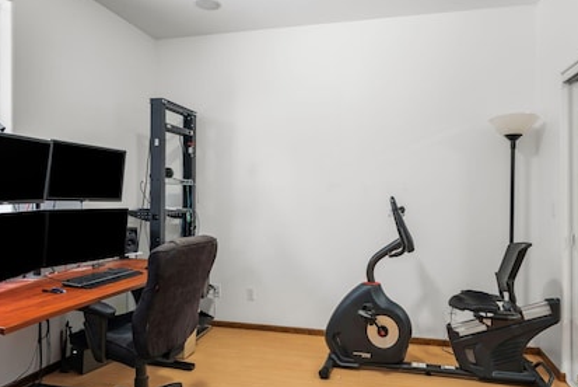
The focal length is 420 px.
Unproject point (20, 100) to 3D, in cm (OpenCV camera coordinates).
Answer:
(-179, -62, 273)

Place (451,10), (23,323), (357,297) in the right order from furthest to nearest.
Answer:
(451,10)
(357,297)
(23,323)

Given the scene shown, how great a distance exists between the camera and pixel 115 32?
12.2ft

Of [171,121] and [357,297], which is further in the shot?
[171,121]

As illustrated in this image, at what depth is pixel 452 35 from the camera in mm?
3763

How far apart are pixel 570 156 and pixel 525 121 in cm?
39

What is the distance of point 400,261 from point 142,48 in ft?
10.5

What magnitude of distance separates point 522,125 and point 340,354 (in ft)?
7.18

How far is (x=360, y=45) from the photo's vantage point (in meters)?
3.93

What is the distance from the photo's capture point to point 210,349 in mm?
3548

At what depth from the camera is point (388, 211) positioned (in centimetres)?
386

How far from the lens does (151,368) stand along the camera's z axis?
3.14 m

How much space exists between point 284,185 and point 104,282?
203 cm

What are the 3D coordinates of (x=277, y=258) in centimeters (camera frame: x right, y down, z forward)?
(-12, 63, 407)

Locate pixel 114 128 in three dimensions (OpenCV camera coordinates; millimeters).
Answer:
(-1564, -579, 3697)

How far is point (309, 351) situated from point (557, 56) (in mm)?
2920

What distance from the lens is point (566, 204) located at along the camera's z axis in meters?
3.08

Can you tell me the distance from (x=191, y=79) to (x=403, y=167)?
7.45 feet

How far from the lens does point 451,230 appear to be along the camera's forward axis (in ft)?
12.3

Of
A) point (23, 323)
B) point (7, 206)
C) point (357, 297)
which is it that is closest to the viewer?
point (23, 323)

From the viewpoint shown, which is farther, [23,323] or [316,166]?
[316,166]

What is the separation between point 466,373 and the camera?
3.08 meters

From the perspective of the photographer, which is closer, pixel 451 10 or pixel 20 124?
pixel 20 124
